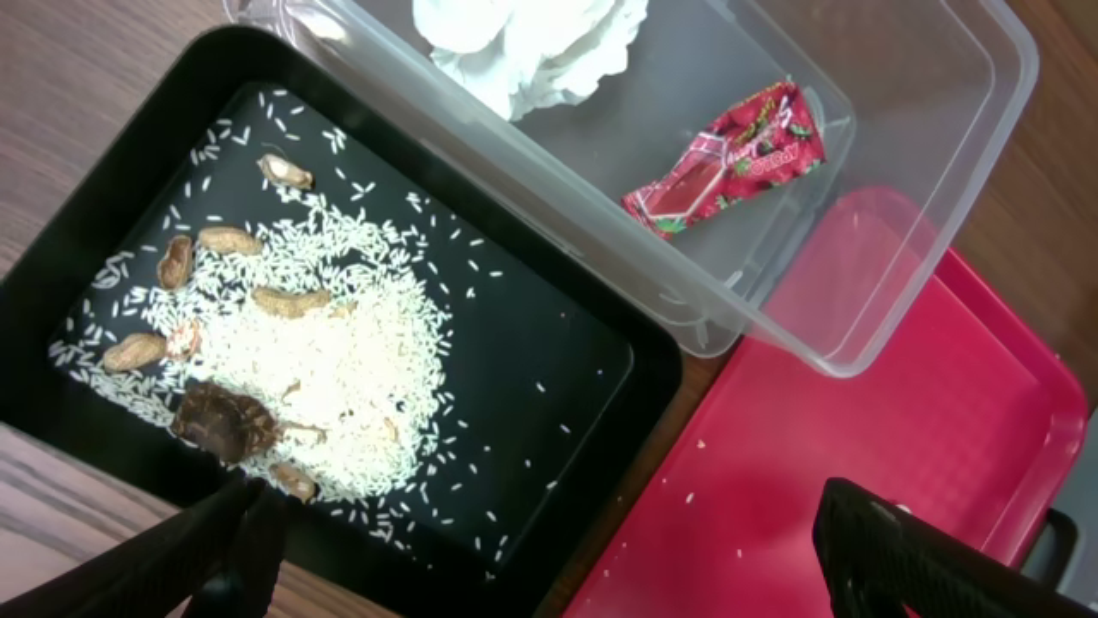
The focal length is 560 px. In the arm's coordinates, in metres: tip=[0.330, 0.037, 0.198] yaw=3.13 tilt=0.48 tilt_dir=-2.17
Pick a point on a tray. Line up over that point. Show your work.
Tray: pixel (951, 428)
Going straight down, the gripper lands at: (439, 351)
Offset right in the picture ≈ 0.364 m
Offset up in the picture ≈ -0.069 m
Picture right, in the arm's axes = (cos(yaw), sin(yaw)) = (cos(3.13), sin(3.13)) = (-1.000, 0.012)
Picture up, in the arm's axes = (-sin(yaw), cos(yaw)) = (-0.012, -1.000)
Move = offset right · picture right + offset up · picture up = 0.364 · (-1.000, 0.012) + (-0.069) · (-0.012, -1.000) = (-0.363, 0.073) m
Target = tip + move = (0.330, 0.037) + (-0.363, 0.073) = (-0.033, 0.110) m
Length of the move = √((-0.363)² + 0.073²) = 0.370 m
Lined up before the move (within 0.02 m)? 0.370 ≥ 0.02, so no
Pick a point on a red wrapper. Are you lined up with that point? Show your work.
Red wrapper: pixel (757, 148)
Going straight down, the gripper lands at: (439, 351)
Offset right in the picture ≈ 0.179 m
Offset up in the picture ≈ 0.113 m
Picture right, in the arm's axes = (cos(yaw), sin(yaw)) = (cos(3.13), sin(3.13)) = (-1.000, 0.012)
Picture up, in the arm's axes = (-sin(yaw), cos(yaw)) = (-0.012, -1.000)
Move = offset right · picture right + offset up · picture up = 0.179 · (-1.000, 0.012) + 0.113 · (-0.012, -1.000) = (-0.180, -0.111) m
Target = tip + move = (0.330, 0.037) + (-0.180, -0.111) = (0.150, -0.074) m
Length of the move = √((-0.180)² + (-0.111)²) = 0.211 m
Lined up (within 0.02 m)? 0.211 ≥ 0.02, so no
